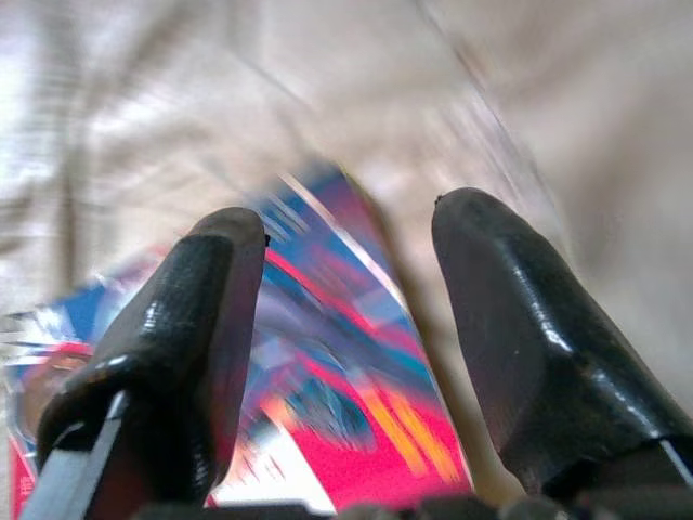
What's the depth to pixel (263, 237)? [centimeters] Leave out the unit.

10.0

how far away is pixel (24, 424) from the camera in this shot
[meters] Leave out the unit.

0.216

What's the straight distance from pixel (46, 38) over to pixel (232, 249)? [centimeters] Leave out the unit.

37.0

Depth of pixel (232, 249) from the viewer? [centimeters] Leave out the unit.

7.2

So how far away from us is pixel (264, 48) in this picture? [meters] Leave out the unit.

0.262

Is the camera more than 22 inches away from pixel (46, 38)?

No.

